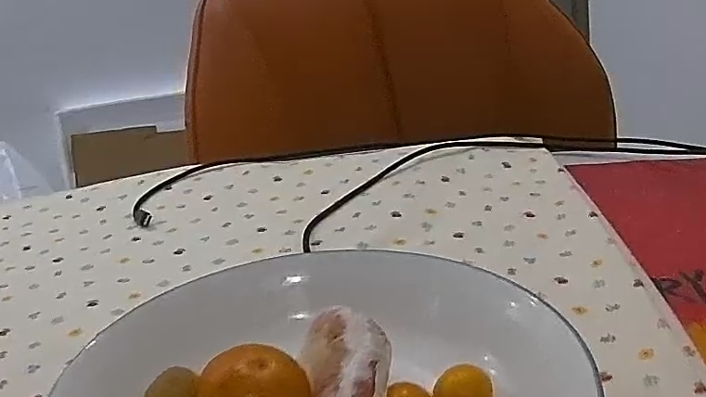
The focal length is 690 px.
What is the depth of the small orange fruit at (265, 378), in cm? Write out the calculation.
Real size ≈ 4.1 cm
Edges: (205, 367), (310, 387)
Size in pixels = √((310 - 205)² + (387 - 367)²) = 107 px
Distance from the camera = focal length · real size / size in pixels = 690 · 4.1 / 107 = 26.4 cm
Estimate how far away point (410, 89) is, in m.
0.718
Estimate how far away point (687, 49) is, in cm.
109.0
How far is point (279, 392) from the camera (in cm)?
25.2
